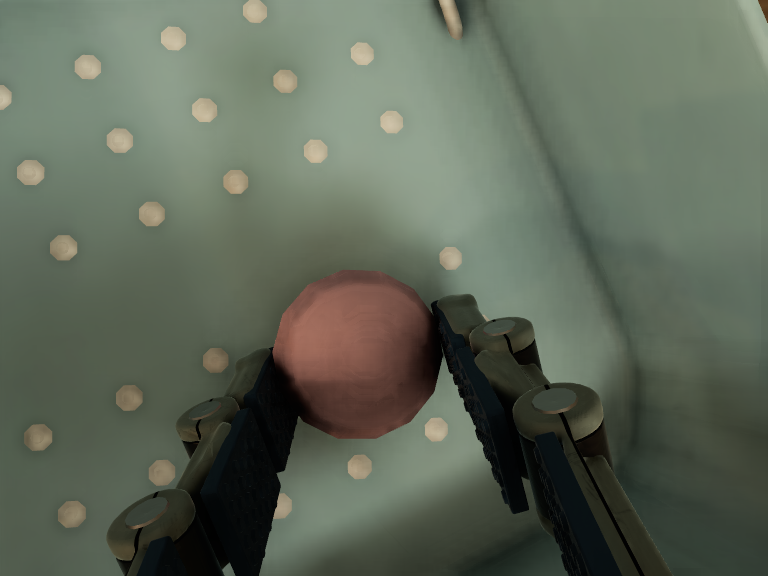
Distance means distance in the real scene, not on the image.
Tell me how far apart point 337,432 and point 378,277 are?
0.05 meters

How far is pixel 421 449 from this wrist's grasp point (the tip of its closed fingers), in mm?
78

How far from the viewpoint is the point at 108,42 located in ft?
0.74

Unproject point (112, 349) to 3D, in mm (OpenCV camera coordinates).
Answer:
(-100, 23, 218)

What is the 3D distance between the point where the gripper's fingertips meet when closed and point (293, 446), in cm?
7.3

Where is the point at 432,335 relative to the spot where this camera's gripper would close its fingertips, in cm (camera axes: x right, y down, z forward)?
(1.9, -1.4, 0.2)

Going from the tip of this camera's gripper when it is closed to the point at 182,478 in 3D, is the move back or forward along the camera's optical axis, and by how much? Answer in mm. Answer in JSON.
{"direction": "back", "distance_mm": 43}

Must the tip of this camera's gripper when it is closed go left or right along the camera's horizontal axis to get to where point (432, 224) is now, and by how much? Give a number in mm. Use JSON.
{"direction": "right", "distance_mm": 25}

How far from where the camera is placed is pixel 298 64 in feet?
0.77

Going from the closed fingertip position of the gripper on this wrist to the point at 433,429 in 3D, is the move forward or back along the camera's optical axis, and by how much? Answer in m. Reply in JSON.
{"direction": "forward", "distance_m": 0.066}

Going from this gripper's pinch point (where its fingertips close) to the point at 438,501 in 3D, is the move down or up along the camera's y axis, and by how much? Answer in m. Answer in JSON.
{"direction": "down", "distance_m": 0.056}

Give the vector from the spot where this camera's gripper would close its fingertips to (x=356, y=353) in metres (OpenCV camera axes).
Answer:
(-0.002, -0.011, -0.011)

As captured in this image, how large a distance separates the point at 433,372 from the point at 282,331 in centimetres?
4.5

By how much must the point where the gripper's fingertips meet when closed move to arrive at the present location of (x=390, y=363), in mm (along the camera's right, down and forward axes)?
(7, -8, -10)

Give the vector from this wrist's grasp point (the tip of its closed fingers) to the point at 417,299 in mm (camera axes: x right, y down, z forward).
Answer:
(15, -25, 6)

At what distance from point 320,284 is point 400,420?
1.79 inches

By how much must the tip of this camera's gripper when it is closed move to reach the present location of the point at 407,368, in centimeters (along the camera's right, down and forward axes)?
(1.2, -0.6, -0.7)

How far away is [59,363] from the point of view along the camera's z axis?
215 mm

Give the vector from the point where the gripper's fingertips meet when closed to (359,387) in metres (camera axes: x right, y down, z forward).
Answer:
(-0.001, -0.002, -0.011)

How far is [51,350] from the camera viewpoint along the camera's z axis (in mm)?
215
